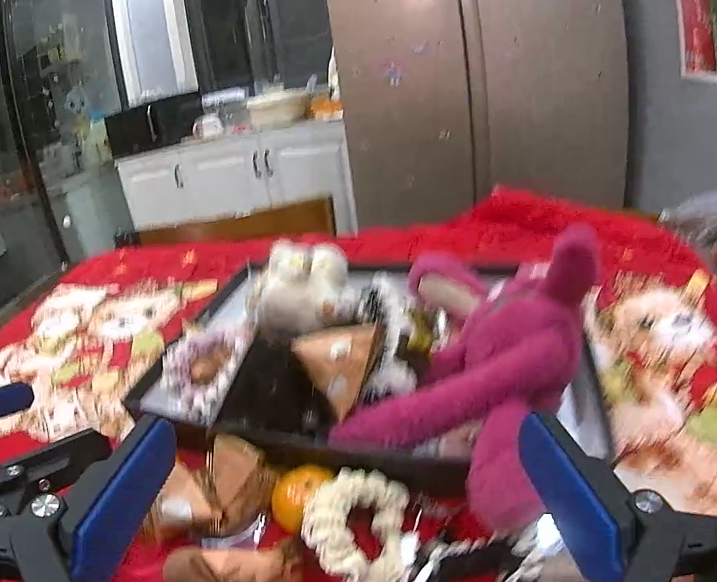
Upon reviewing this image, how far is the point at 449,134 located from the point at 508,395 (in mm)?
1120

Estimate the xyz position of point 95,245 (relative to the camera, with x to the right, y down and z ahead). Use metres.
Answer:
(-1.465, -0.256, 1.971)

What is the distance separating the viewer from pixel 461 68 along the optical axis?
104.9 cm

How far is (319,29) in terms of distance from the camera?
5.911ft

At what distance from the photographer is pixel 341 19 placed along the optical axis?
3.390 feet

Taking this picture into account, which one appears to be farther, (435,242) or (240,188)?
(240,188)

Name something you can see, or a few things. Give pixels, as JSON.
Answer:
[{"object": "lace scrunchies", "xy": [359, 524]}]

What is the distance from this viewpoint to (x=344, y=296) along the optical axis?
0.967ft

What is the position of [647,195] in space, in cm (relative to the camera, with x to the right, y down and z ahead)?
(89.4, -29.6, 102.7)

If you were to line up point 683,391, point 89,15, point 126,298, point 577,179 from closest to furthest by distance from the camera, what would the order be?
point 683,391 → point 126,298 → point 577,179 → point 89,15

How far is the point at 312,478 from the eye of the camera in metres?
0.202

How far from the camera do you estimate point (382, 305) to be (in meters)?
0.303

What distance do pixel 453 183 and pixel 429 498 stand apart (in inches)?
45.30

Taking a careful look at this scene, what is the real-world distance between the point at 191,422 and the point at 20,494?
14.0 centimetres

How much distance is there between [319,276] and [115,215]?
2300 millimetres

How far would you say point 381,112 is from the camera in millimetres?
1169

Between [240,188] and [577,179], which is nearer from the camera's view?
[577,179]

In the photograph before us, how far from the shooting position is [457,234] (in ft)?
1.681
